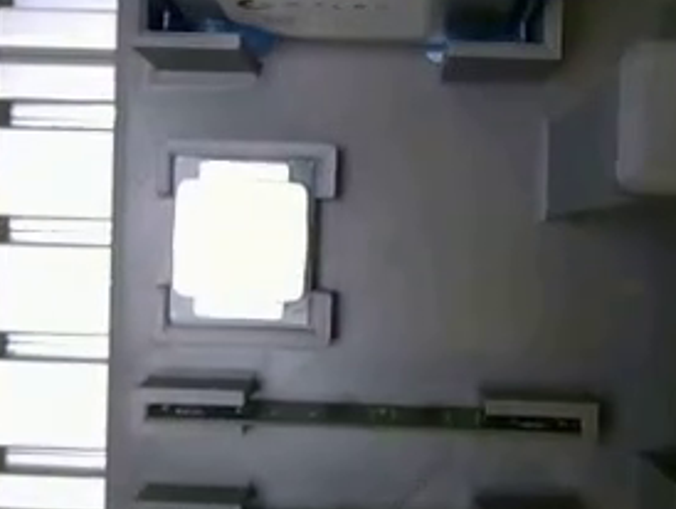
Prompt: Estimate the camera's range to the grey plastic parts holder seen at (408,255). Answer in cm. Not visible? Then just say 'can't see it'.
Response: 32.0 centimeters

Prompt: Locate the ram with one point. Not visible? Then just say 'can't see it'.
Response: (368,416)

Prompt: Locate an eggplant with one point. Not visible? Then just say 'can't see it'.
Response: can't see it

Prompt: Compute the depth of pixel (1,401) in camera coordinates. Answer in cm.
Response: 33.5 centimeters

